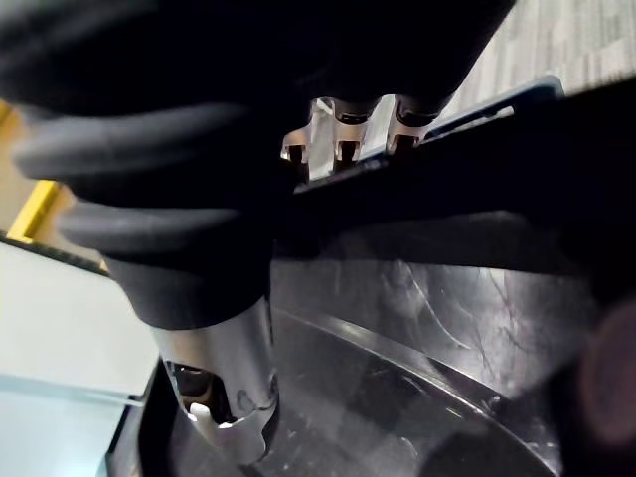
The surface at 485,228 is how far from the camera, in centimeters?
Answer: The surface at 485,228 sits about 13.2 centimeters away.
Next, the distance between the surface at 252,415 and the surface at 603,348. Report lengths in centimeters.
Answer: Looks like 10.7 centimeters.
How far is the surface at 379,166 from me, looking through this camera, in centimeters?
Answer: Roughly 15.3 centimeters from the viewpoint.
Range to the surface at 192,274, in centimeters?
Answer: 5.6 centimeters.
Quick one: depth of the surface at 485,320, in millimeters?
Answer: The camera is 129 millimeters from the surface at 485,320.
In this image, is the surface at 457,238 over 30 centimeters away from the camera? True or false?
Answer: false
